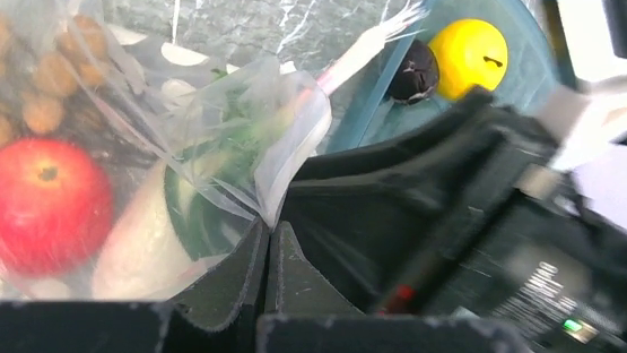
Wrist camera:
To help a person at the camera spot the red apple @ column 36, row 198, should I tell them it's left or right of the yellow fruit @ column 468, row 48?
left
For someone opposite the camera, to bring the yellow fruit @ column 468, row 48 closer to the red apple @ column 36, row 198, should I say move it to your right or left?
right
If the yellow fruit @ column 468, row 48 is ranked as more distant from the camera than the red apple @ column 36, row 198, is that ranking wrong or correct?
correct
